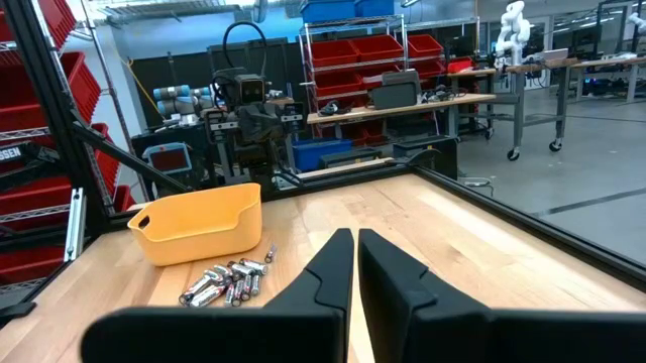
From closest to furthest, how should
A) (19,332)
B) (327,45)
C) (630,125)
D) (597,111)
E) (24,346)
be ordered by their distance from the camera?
(24,346)
(19,332)
(327,45)
(630,125)
(597,111)

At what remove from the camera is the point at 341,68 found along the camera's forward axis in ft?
10.453

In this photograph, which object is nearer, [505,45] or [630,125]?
[505,45]

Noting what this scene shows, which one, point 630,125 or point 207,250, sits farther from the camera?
point 630,125

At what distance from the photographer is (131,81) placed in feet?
12.559

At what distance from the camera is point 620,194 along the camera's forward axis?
234.2cm

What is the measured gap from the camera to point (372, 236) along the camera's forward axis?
0.098m

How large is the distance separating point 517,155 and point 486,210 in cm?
340.3

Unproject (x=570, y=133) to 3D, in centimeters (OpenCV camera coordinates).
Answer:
(302.6, -63.4, 401.1)

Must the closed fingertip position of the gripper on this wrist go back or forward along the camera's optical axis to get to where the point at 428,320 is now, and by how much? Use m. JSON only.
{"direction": "back", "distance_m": 0.055}

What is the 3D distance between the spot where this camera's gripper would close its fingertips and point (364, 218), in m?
0.486

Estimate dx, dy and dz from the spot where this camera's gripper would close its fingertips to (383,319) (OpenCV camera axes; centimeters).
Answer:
(0.3, 1.3, -3.2)

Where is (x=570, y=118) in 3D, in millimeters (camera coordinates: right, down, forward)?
(3549, -962, 4704)

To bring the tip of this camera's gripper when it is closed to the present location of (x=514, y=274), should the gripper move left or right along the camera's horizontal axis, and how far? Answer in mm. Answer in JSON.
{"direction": "right", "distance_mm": 210}

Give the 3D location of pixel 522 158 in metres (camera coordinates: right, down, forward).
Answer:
(2.044, -0.271, 3.387)

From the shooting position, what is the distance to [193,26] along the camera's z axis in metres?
3.941

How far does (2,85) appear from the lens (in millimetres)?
1346

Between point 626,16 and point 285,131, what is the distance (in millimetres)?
5244

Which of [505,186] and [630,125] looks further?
[630,125]

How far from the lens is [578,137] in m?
3.784

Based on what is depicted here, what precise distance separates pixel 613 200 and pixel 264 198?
262.2 centimetres

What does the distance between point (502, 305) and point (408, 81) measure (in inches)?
109.04

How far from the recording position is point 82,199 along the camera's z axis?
0.649 meters

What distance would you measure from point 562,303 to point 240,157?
22.95 inches

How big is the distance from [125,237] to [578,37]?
525.1 centimetres

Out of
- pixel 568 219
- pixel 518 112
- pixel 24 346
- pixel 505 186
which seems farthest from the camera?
pixel 518 112

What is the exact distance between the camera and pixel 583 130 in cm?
406.2
